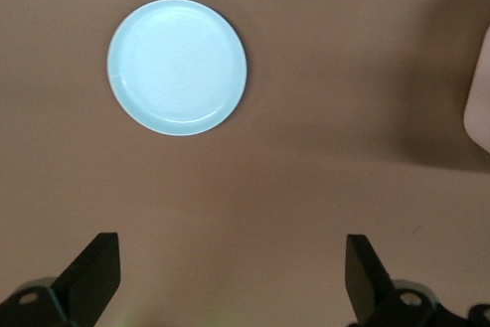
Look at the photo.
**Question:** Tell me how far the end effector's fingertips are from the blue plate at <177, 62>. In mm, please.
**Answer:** Close to 401 millimetres.

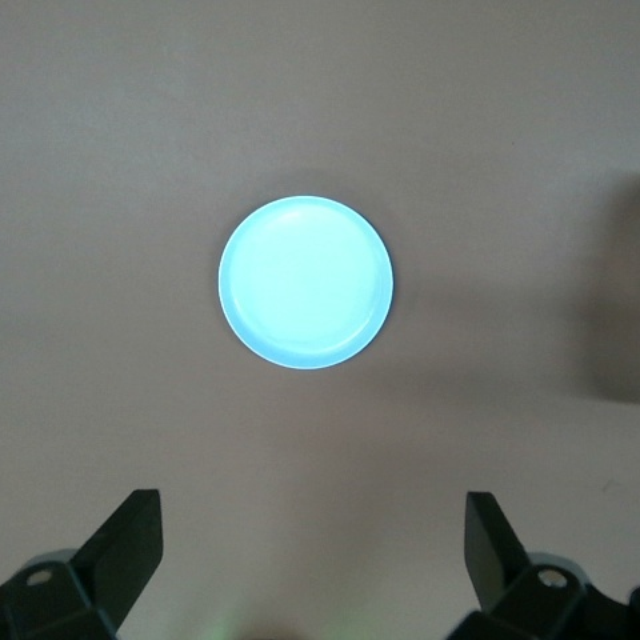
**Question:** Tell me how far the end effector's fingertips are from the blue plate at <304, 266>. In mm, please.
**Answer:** Close to 418 millimetres.

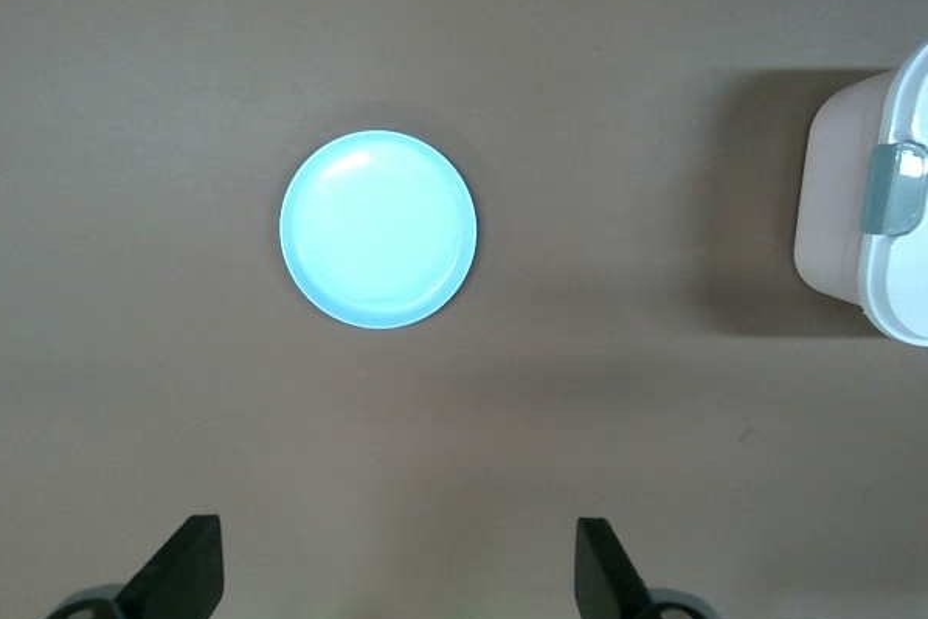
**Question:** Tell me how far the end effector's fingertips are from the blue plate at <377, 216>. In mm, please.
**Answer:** Close to 449 millimetres.

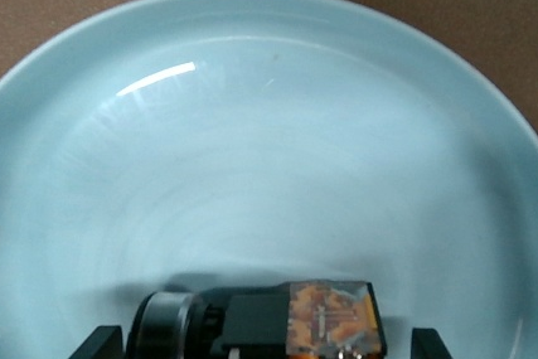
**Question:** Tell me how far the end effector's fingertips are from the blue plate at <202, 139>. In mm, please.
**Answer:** Close to 78 millimetres.

